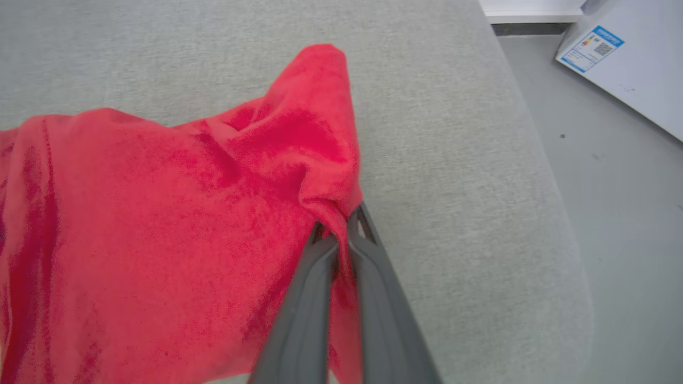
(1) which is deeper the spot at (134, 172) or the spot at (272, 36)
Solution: The spot at (272, 36) is the farther one.
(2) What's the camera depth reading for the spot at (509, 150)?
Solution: Depth: 19.8 cm.
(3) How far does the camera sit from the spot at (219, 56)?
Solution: Estimated at 19.2 cm.
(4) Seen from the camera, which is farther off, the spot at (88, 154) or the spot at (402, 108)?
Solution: The more distant is the spot at (402, 108).
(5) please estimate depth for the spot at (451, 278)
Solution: Around 16.8 cm.
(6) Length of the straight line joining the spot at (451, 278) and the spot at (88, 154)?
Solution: I'd say 22.6 cm.
